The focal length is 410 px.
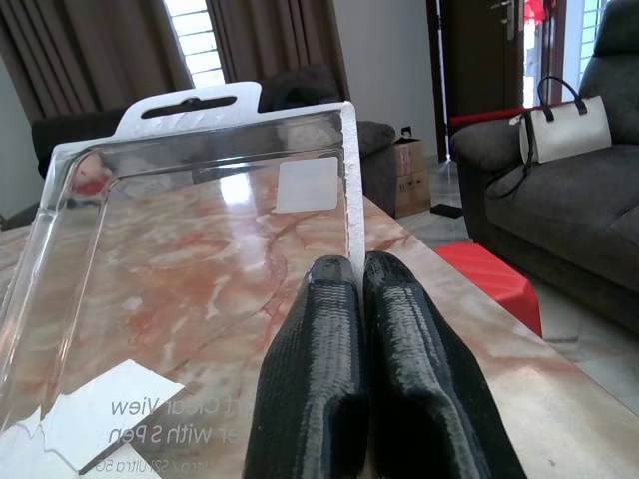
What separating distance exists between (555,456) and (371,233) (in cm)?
30.0

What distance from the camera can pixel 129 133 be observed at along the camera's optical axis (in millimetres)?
148

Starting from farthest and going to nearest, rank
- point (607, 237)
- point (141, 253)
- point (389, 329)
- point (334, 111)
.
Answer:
point (607, 237) > point (141, 253) > point (334, 111) > point (389, 329)

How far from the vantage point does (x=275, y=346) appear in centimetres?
6.7

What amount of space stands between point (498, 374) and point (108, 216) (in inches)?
8.51

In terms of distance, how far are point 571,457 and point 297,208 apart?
0.536ft

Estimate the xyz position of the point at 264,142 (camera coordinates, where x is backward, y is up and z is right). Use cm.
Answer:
(-14.7, 3.4, -2.1)

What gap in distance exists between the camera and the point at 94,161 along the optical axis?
15.2cm

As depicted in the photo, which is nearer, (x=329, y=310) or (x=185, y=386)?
(x=329, y=310)

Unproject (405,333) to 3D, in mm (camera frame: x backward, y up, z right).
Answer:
(-64, -15, 13)

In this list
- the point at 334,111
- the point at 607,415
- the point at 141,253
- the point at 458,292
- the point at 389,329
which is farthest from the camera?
the point at 458,292

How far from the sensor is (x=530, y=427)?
7.64 inches

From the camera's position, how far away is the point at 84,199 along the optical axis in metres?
0.154

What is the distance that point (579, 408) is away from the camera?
0.199 metres

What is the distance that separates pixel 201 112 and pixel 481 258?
0.842 m

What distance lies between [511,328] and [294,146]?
0.662ft

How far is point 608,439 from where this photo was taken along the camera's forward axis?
0.182 m

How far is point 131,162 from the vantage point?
15.6 cm

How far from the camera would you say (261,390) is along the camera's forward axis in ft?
0.205

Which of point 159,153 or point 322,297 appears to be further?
point 159,153

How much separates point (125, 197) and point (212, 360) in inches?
2.89

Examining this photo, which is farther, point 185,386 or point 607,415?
point 607,415

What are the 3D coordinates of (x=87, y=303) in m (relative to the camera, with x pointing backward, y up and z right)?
(-0.148, -0.025, -0.086)
